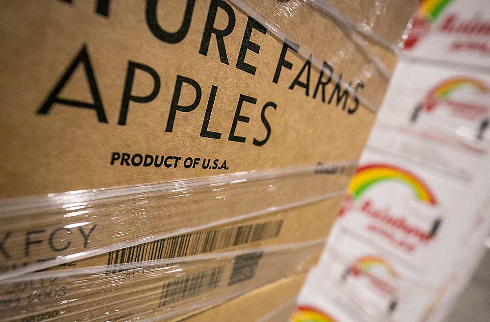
The barcode at x=195, y=243 appears at a camera distance of 24 cm.
